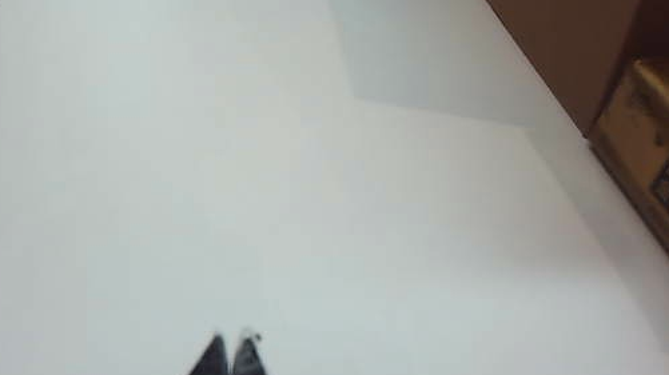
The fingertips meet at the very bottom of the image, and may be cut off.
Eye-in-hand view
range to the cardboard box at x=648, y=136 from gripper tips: 10in
